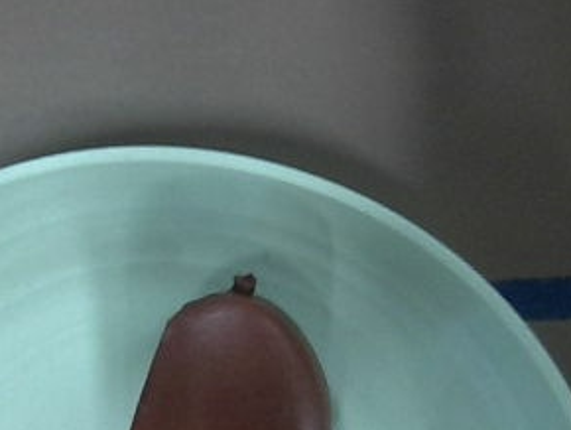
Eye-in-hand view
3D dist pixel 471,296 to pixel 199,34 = 3.3 inches.
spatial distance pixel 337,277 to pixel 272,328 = 1.1 inches.
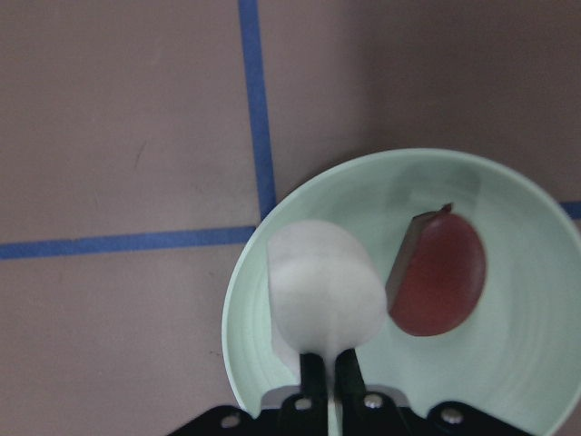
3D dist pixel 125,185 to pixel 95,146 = 1.1 inches.
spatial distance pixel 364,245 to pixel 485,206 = 2.6 inches.
